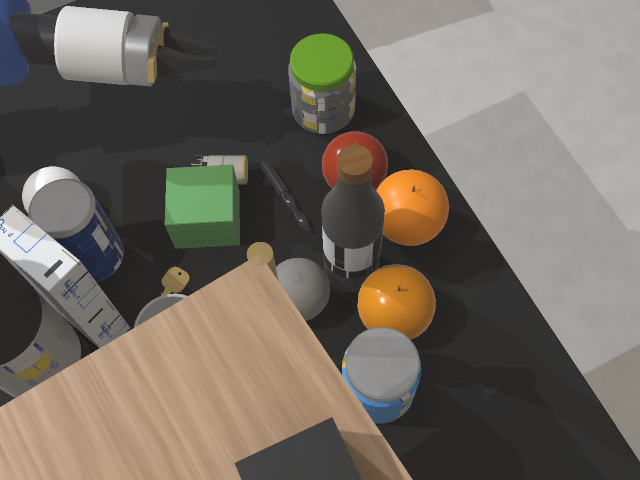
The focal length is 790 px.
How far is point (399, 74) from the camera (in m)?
2.039
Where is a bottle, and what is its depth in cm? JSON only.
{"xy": [352, 222], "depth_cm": 72.4}
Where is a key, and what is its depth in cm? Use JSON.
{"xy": [174, 280], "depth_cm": 87.2}
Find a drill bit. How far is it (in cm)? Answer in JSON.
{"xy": [284, 194], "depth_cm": 90.6}
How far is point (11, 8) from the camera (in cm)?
79.4
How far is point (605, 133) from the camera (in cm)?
195.1
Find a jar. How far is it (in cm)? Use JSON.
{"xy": [382, 372], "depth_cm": 72.5}
